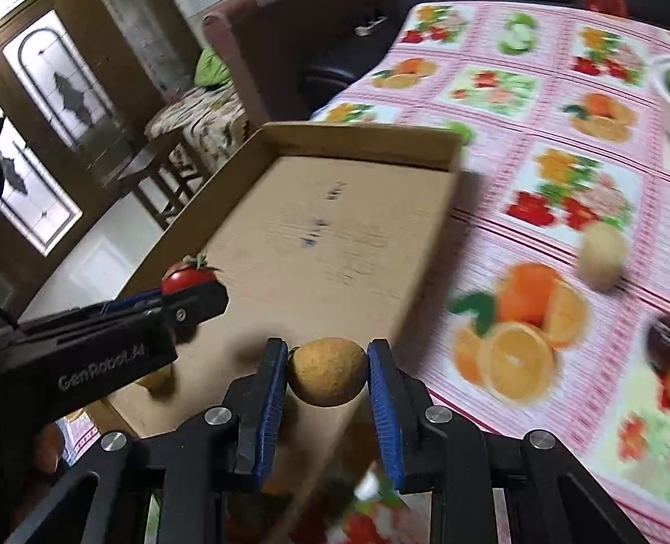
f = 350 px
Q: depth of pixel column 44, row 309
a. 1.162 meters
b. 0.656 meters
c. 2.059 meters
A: c
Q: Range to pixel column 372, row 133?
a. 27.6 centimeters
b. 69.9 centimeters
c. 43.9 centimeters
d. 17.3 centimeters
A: a
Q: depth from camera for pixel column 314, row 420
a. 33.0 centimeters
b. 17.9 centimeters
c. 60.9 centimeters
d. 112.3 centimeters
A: b
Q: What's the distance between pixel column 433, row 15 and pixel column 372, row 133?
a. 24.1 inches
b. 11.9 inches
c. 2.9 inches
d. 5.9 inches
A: b
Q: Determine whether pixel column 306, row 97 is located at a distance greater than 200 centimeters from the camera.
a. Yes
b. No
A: b
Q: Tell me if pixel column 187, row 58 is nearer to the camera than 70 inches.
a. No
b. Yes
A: a
